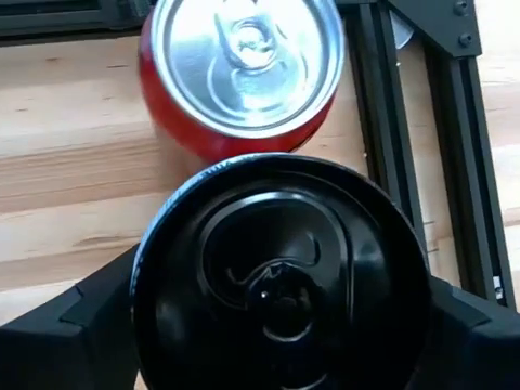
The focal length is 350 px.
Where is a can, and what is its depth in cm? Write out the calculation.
Position in the image: (280, 294)
Endpoints: (132, 271), (426, 270)
Size in pixels = sqrt((426 - 132)^2 + (271 - 270)^2) = 294 px
Real size ≈ 6.2 cm
Distance = focal length * real size / size in pixels = 350 * 6.2 / 294 = 7.4 cm
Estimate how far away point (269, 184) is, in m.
0.074
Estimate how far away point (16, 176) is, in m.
0.204
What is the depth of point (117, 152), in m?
0.212
